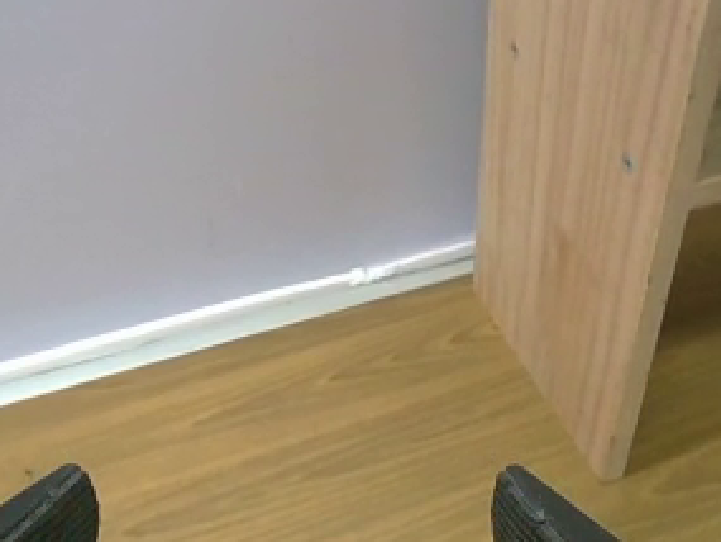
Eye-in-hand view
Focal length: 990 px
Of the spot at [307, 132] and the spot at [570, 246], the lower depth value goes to the spot at [570, 246].
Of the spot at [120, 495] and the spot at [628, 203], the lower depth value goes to the spot at [628, 203].
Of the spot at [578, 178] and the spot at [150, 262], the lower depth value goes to the spot at [578, 178].
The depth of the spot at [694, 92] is 438 millimetres.
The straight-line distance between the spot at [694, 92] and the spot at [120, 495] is 399 millimetres.
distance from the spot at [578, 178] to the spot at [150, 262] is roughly 311 millimetres
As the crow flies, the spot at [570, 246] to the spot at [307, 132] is 211 millimetres.
